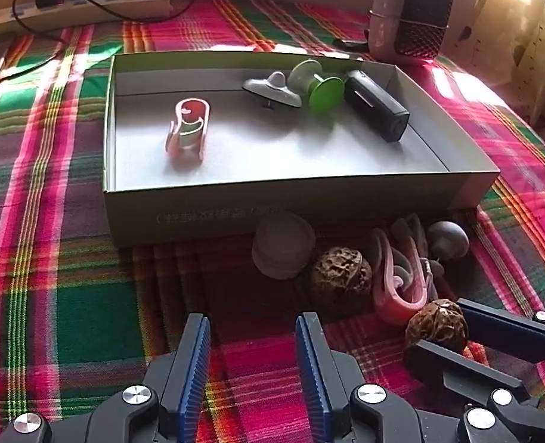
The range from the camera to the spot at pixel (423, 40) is 15.1 inches.
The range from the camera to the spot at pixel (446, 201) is 8.6 inches.
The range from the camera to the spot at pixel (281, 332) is 6.0 inches.
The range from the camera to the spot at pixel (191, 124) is 8.1 inches.
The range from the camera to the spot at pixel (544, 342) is 4.7 inches.
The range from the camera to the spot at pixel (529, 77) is 25.7 inches.
